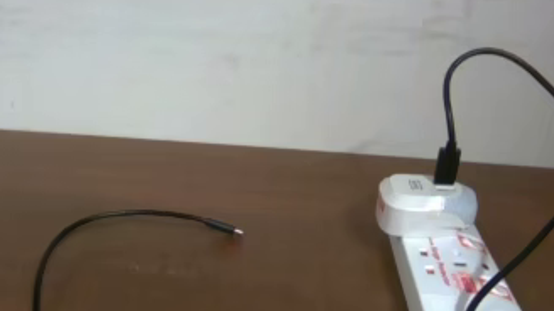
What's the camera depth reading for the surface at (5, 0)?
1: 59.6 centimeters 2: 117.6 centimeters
1
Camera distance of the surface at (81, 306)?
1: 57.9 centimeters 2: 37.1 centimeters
2
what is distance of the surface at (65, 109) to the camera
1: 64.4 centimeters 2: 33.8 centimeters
1
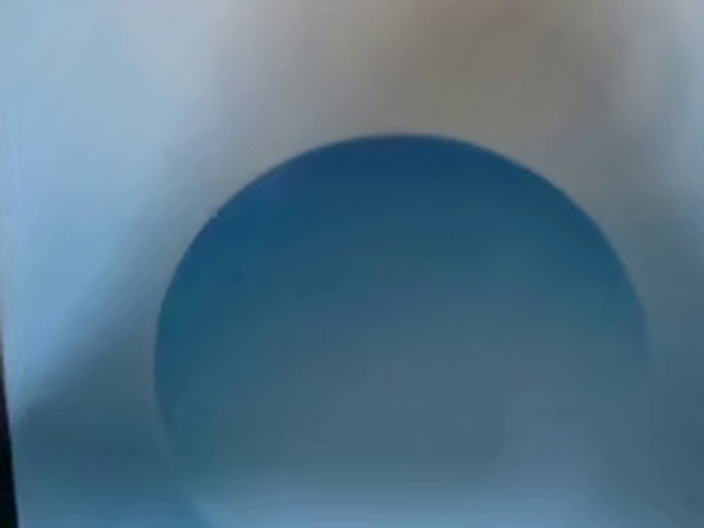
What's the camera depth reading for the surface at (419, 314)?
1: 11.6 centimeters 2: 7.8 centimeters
2
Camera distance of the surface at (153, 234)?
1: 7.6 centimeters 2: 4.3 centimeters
1
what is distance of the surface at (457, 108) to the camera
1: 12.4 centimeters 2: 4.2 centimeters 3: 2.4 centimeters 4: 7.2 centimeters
4
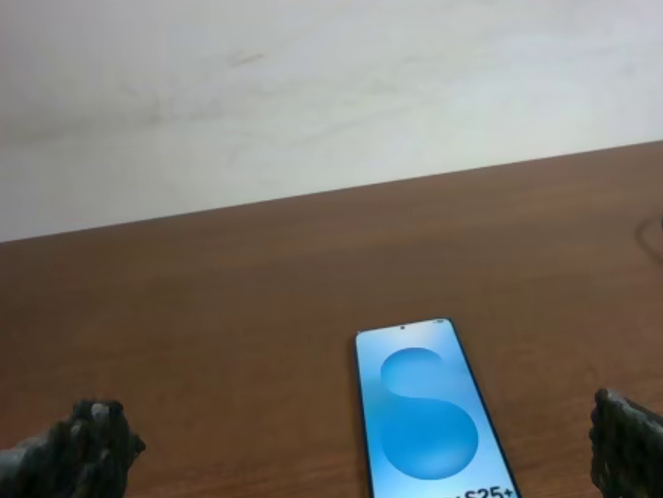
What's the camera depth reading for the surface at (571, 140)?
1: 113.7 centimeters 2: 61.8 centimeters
2
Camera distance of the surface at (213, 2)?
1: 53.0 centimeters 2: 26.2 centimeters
1
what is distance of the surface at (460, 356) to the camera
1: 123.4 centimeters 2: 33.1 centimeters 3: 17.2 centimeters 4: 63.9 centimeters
2
